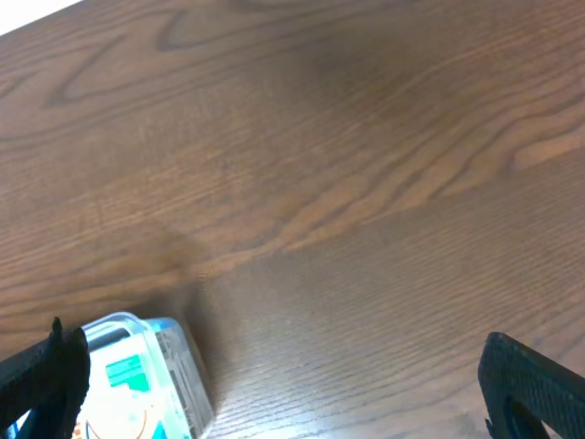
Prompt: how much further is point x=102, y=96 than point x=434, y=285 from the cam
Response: roughly 0.065 m

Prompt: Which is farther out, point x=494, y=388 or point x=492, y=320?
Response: point x=492, y=320

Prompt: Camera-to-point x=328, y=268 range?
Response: roughly 0.365 m

